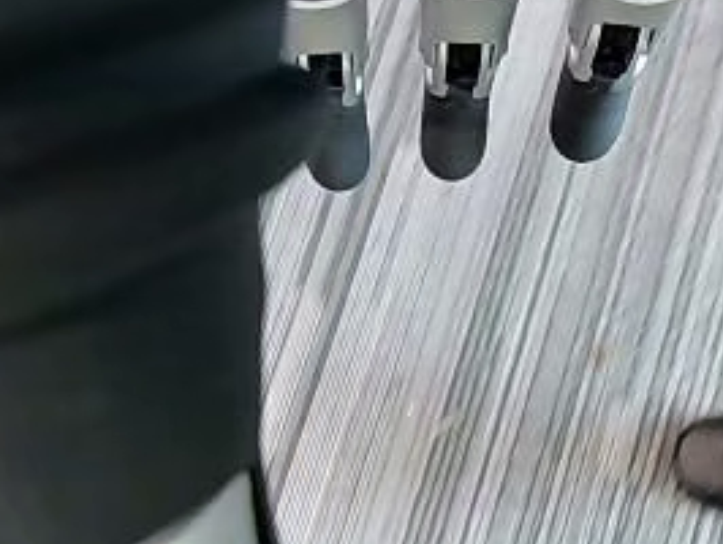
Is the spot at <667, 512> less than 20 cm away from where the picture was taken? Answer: No
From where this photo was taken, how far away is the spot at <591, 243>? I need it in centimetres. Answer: 54
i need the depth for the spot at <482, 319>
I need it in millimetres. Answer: 552
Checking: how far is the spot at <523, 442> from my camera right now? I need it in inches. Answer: 21
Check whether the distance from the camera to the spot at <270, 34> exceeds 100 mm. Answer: No
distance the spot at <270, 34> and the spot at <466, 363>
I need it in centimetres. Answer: 50
